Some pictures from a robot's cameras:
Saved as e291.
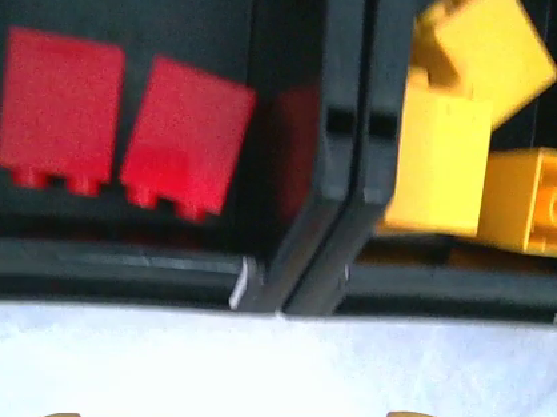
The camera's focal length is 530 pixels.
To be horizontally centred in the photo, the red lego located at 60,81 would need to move right.
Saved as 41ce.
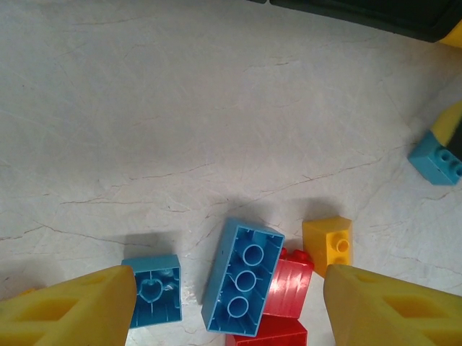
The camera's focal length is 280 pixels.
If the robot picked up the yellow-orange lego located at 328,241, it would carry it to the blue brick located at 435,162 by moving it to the right in the frame.
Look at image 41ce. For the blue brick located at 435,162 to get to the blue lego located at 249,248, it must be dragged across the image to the left.
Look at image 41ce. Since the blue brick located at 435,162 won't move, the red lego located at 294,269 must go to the right in the image to meet it.
